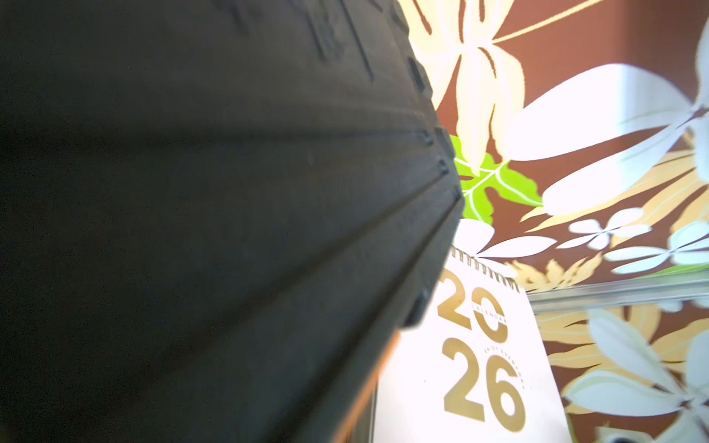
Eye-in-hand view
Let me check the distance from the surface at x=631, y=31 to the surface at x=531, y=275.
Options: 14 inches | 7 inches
14 inches
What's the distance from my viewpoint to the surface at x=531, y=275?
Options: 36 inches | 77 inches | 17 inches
17 inches
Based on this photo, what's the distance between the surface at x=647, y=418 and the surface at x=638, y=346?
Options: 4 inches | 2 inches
4 inches
